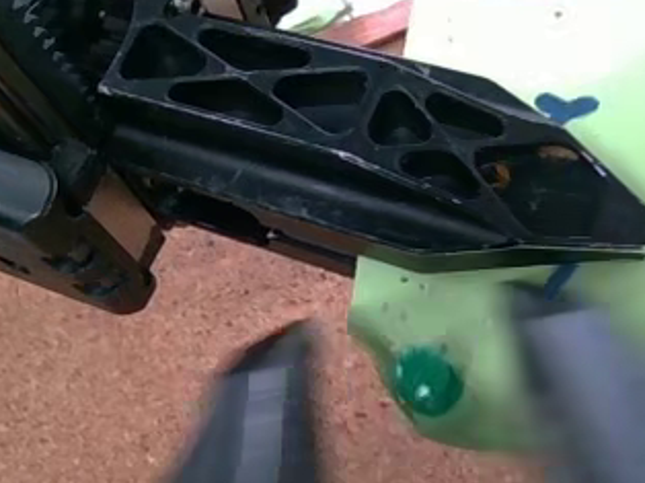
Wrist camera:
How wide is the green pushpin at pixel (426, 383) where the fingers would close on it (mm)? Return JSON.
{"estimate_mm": 10}
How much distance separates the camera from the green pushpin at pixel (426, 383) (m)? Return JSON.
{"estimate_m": 0.120}
